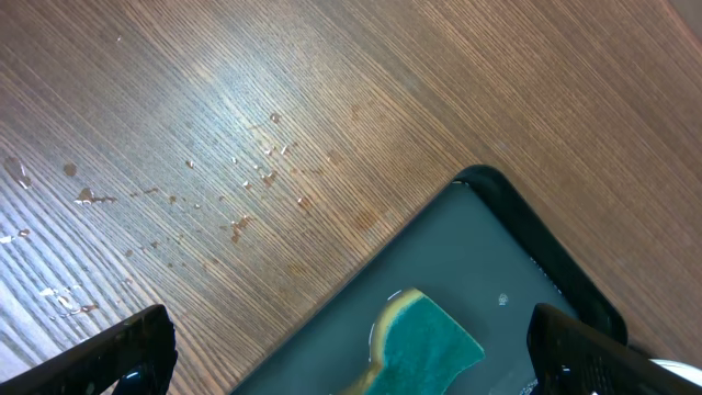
The estimated depth of the point at (x=173, y=58) from the camera is 264 millimeters.
Depth-wise, of the point at (x=269, y=216) and the point at (x=596, y=132), the nearer is the point at (x=269, y=216).
Looking through the camera, the point at (x=440, y=273) is about 283 millimeters away.
From the viewpoint of this photo, the point at (x=52, y=246) is 243 millimeters away.
